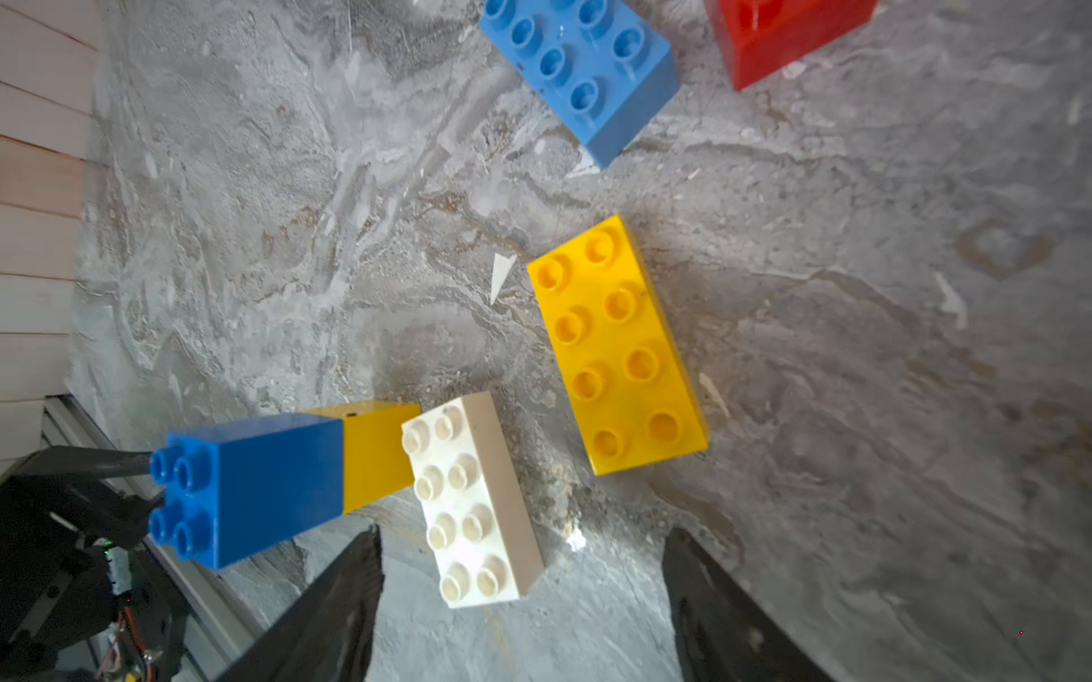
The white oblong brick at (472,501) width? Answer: 0.036 meters
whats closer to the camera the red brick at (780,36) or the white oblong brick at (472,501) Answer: the red brick
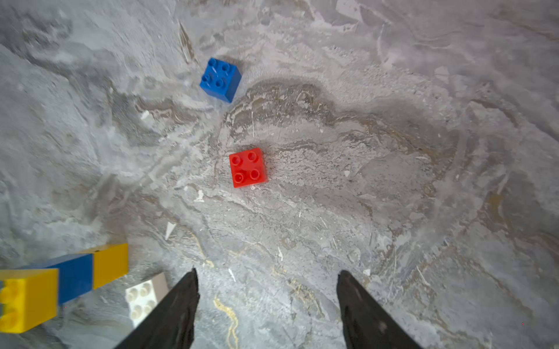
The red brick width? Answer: 0.034 meters
